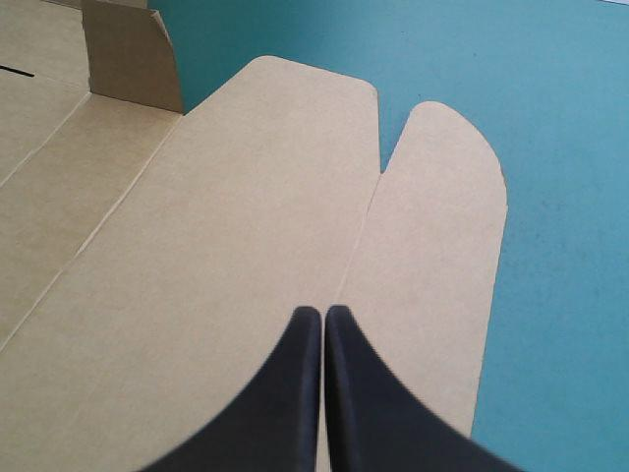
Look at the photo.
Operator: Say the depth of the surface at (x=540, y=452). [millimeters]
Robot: About 283 mm from the camera.
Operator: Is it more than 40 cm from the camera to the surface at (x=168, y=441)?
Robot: No.
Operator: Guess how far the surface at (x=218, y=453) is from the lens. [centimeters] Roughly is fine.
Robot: Maybe 6 cm.
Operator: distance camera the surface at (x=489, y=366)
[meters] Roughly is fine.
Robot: Its depth is about 0.31 m.
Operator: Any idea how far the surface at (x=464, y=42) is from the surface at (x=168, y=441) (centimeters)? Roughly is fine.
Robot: I'd say 45 cm.
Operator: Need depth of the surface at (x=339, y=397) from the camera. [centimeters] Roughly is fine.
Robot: I'd estimate 8 cm.
